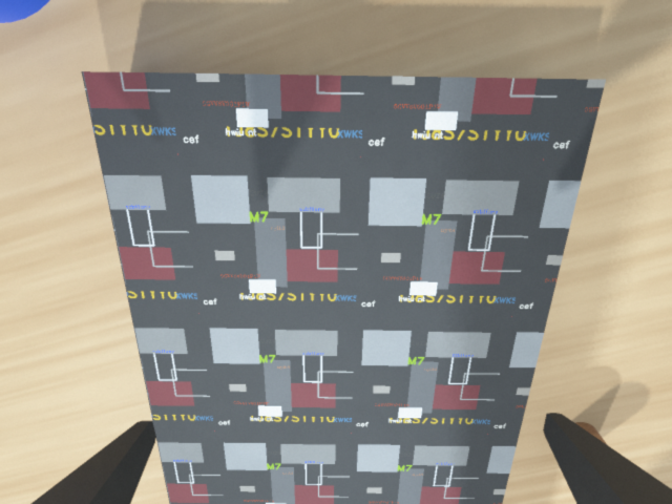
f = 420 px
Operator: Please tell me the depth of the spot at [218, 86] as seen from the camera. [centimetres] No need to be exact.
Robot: Approx. 13 centimetres.
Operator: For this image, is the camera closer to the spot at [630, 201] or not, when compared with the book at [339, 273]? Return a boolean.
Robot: False
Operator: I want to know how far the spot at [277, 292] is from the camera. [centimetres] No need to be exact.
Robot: Approx. 16 centimetres.
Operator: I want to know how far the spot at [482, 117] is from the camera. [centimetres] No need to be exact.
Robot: Approx. 14 centimetres.
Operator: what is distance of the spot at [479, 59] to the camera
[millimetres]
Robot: Approx. 163 millimetres.
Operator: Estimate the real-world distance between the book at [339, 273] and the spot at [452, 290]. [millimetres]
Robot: Approx. 45 millimetres.
